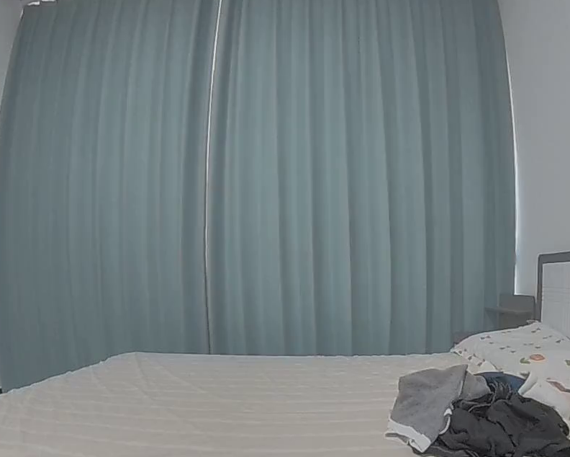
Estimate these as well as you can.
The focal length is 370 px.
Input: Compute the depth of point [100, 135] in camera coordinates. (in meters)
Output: 2.264
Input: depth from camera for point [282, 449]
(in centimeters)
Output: 64.9
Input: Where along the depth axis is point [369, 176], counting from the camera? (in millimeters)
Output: 1997
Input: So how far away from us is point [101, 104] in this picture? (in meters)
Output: 2.293
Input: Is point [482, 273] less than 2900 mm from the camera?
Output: Yes
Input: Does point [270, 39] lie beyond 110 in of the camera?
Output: No
